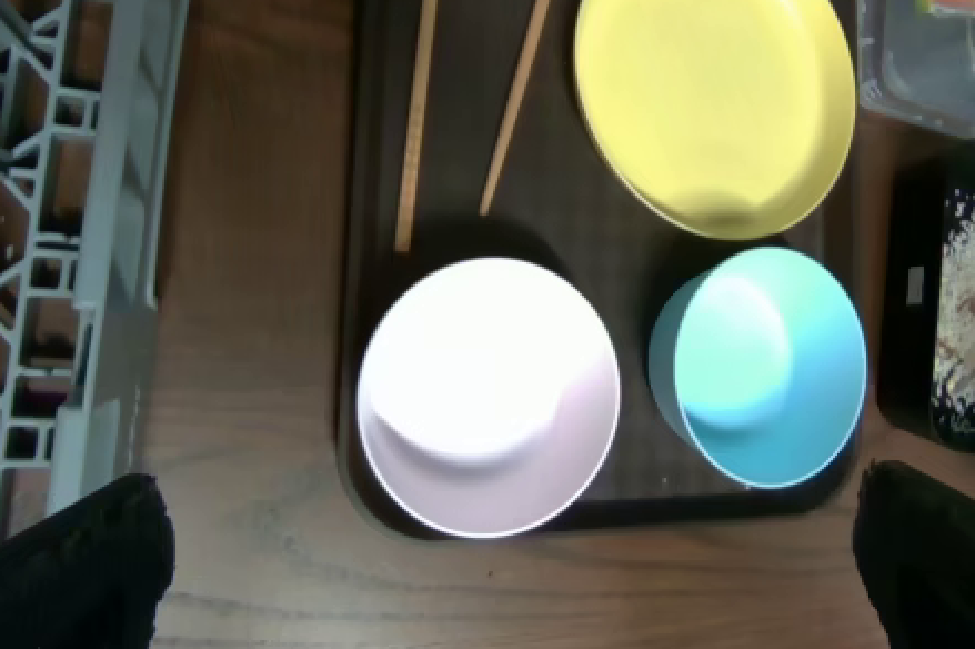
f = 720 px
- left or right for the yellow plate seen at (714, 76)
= right
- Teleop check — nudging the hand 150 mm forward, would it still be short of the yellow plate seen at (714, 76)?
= Yes
